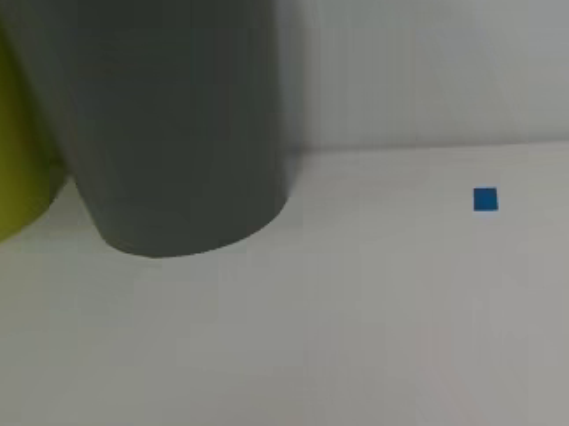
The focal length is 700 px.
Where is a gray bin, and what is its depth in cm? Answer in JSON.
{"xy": [159, 67], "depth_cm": 42.8}
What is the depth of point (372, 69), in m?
0.612
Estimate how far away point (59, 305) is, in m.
0.474
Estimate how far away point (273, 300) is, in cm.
46.1
